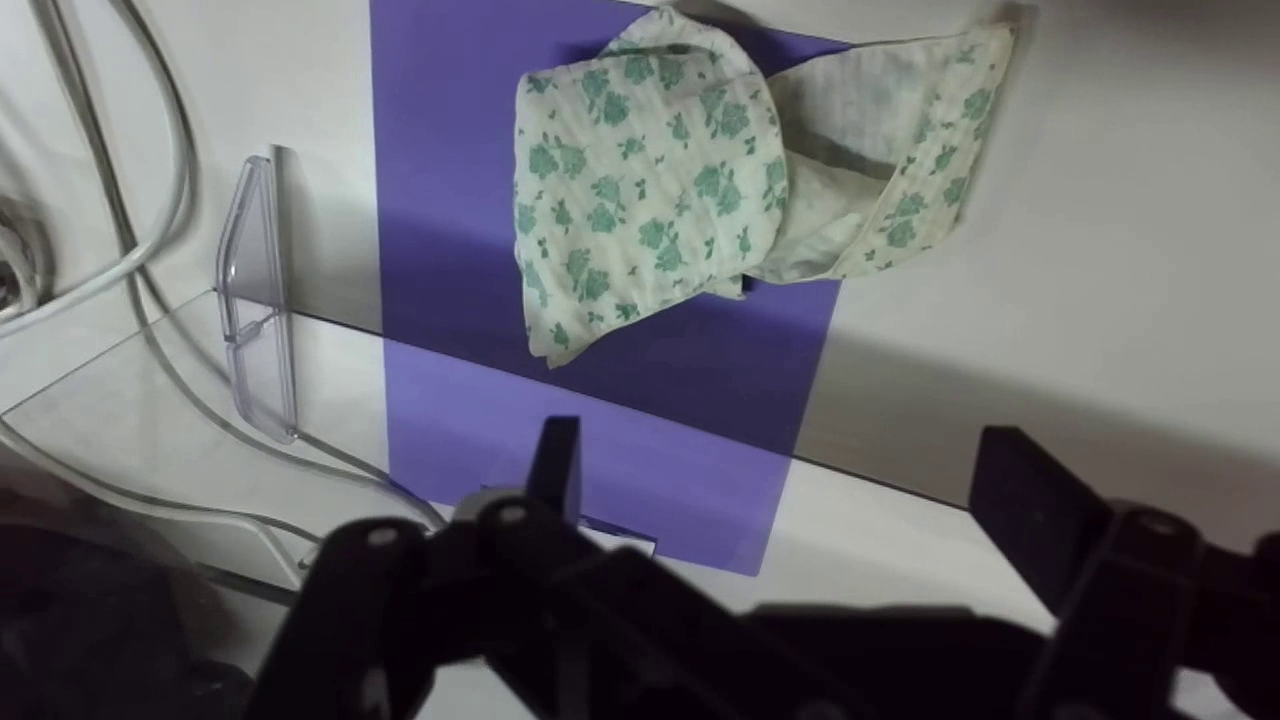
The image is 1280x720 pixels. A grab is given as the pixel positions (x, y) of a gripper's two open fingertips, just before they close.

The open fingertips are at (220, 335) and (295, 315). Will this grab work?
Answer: Yes

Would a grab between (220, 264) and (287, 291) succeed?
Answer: Yes

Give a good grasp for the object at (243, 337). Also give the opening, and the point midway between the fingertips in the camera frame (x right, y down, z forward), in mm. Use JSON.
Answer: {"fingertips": [[211, 331], [303, 356]], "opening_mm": 60, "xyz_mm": [-238, -12, 452]}

